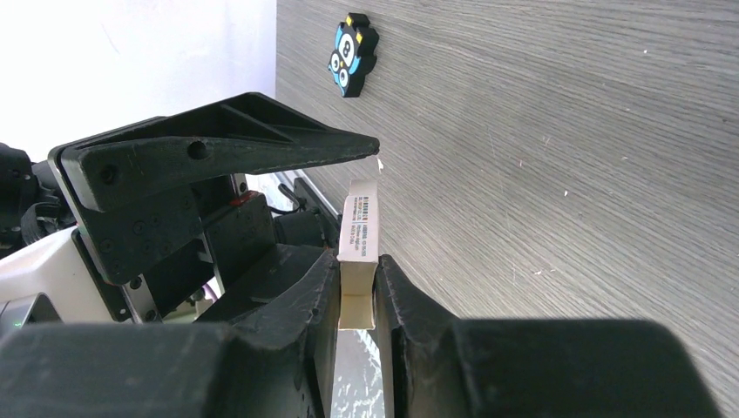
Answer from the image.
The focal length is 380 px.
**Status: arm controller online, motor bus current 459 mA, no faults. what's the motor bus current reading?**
The motor bus current is 459 mA.

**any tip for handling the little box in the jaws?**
Grip gently to avoid crushing it

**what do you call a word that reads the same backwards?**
A palindrome

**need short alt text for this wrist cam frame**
Gripper holding a small printed box

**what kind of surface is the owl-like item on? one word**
Table

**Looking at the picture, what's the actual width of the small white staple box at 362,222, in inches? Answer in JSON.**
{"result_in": 0.6}

